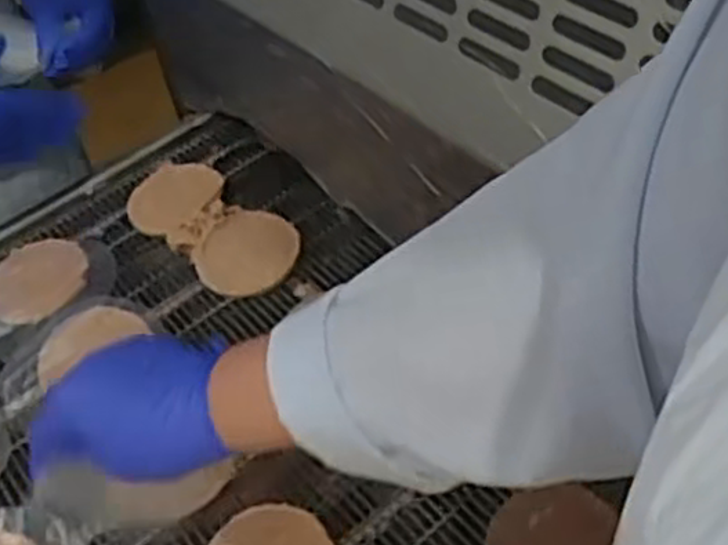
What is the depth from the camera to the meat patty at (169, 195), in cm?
85.2
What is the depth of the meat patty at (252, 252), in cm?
78.8
